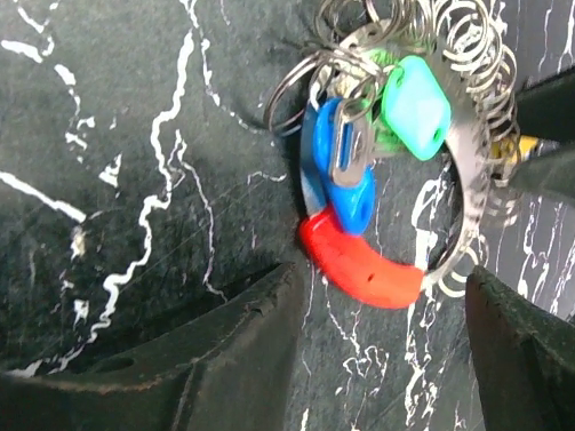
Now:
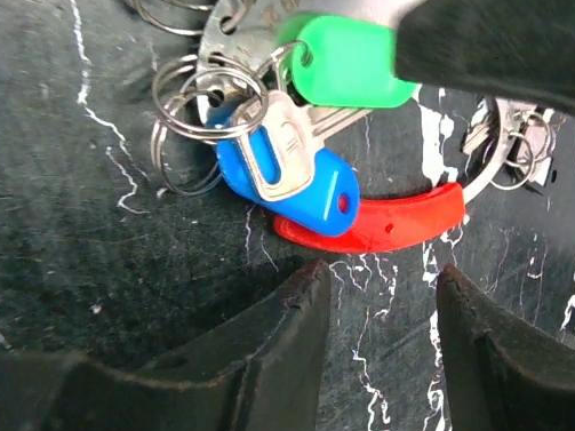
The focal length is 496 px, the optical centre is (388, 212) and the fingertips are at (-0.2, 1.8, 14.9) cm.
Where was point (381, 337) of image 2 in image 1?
[371, 411]
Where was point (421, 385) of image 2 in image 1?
out of view
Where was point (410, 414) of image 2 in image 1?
out of view
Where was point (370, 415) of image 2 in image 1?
out of view
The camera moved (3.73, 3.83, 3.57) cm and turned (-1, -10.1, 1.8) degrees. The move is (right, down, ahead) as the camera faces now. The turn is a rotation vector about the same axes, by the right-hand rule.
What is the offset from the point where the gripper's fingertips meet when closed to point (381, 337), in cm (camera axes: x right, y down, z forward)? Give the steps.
In image 1: (371, 411)
Lens distortion: small
Without the rotation = (371, 411) rotated by (1, 10.1, -1.8) degrees = (465, 402)
Parallax in x = 465 − 381 = 84 px
Pixels from centre = 465 − 388 = 77 px
Depth = (focal length × move right − pixels from centre × move ahead) ÷ parallax = (496 × 3.73 − 77 × 3.57) ÷ 84 = (1850.08 − 274.89) ÷ 84 = 1575.19 ÷ 84 = 18.8 cm
Right of the camera = (x − centre x) × depth ÷ focal length = (381 − 388) × 18.8 ÷ 496 = -0.3 cm
Down from the camera = (y − centre y) × depth ÷ focal length = (337 − 212) × 18.8 ÷ 496 = 4.7 cm
From the fingertips = (right, down, depth) − fingertips = (-0.3, 4.7, 18.8) − (-0.2, 1.8, 14.9) = (-0.1, 2.9, 3.9) cm
Between the fingers? no
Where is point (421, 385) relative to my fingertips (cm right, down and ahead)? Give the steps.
In image 1: out of view, so can't triangulate
Depth ≈ 21.7 cm
Right of the camera = (x − centre x) × depth ÷ focal length = (421 − 388) × 21.7 ÷ 496 = 1.4 cm
Down from the camera = (y − centre y) × depth ÷ focal length = (385 − 212) × 21.7 ÷ 496 = 7.6 cm
From the fingertips = (right, down, depth) − fingertips = (1.4, 7.6, 21.7) − (-0.2, 1.8, 14.9) = (1.6, 5.8, 6.8) cm
Between the fingers? no
